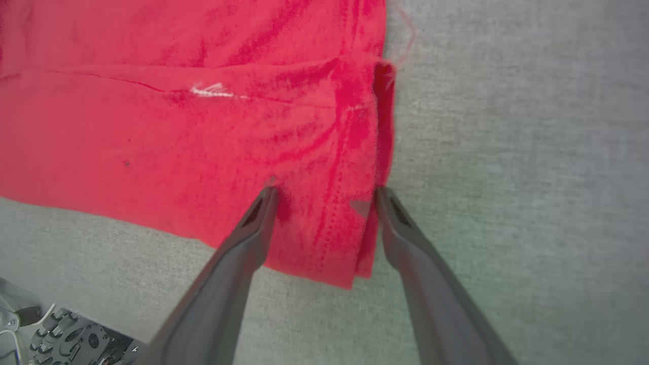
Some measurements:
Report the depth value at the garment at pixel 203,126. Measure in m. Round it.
Maybe 0.12 m.

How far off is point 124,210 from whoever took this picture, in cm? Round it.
It's about 14 cm away.

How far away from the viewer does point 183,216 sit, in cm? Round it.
I'd say 13 cm.

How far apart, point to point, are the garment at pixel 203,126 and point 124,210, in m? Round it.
The distance is about 0.07 m.

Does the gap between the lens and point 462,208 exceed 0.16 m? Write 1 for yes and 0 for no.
0

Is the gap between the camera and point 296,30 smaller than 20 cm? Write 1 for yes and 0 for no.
1

